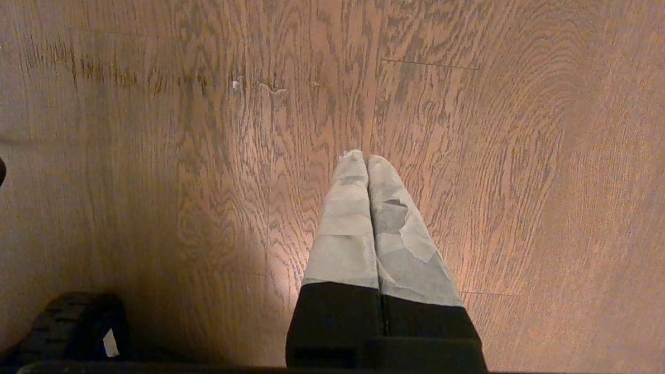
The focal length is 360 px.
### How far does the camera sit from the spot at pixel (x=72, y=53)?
0.445 meters.

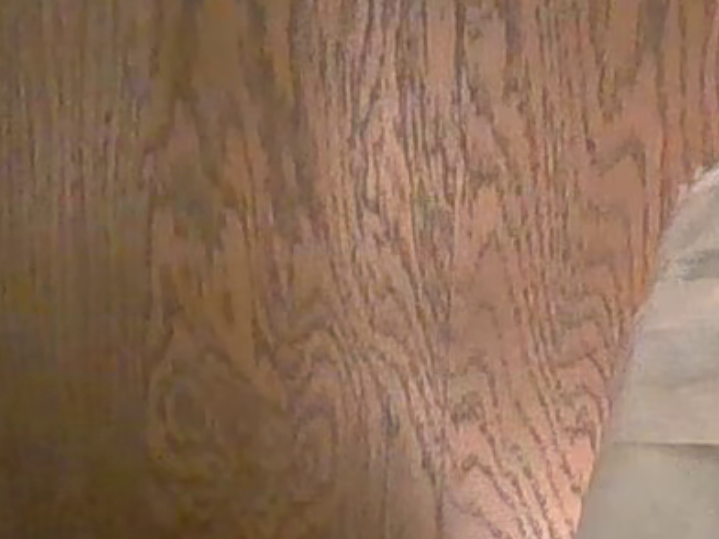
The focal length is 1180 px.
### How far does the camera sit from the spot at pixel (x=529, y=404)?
0.510 meters.

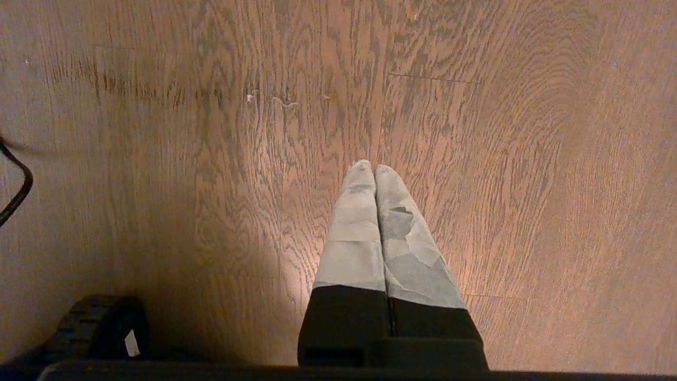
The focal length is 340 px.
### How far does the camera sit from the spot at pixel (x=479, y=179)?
0.495 meters.

